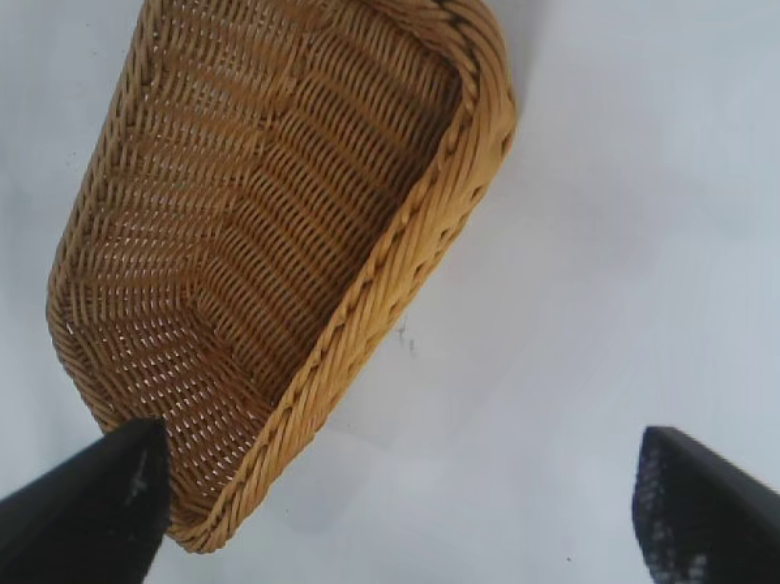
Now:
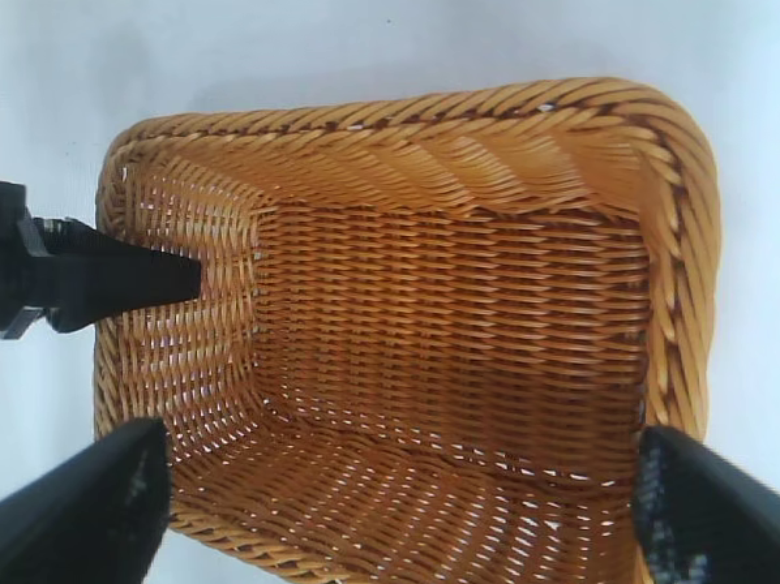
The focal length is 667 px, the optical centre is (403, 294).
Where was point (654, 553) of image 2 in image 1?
on the gripper
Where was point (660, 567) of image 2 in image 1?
on the gripper
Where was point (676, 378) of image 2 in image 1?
moved
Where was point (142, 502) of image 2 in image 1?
on the gripper
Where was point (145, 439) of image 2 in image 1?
on the gripper
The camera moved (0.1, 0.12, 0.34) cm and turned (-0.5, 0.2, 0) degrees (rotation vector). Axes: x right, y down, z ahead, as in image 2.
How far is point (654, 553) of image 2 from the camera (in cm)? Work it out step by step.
Match in image 1: it moves with the camera, so can't triangulate
Estimated depth ~ 11.4 cm
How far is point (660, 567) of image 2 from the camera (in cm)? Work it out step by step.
Match in image 1: it moves with the camera, so can't triangulate
Estimated depth ~ 11.2 cm
